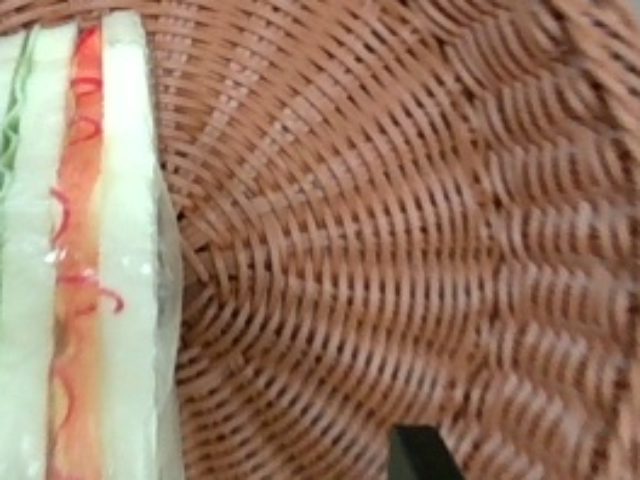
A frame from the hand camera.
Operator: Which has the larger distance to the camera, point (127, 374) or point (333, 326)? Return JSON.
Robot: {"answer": "point (333, 326)"}
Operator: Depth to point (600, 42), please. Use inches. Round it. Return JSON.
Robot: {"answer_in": 10}
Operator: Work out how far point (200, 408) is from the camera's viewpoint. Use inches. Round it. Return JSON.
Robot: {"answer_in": 12}
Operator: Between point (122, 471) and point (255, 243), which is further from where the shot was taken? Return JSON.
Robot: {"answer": "point (255, 243)"}
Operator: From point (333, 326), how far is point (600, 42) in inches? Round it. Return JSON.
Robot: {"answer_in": 4}
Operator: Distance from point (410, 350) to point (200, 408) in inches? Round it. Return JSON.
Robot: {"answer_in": 3}
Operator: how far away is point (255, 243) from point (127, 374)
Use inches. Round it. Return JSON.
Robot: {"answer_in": 4}
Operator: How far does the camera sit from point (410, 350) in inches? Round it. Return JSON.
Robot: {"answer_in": 12}
